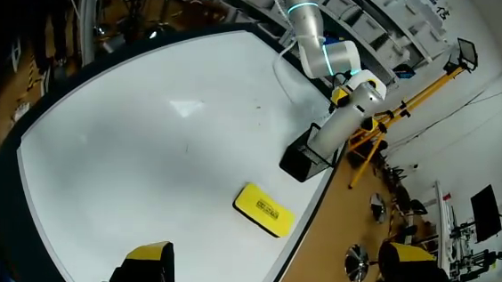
> With the probe as the reference, is the eraser to its left or right in the image?
left
> To reach the eraser in this image, which way should the probe go vertically?
down
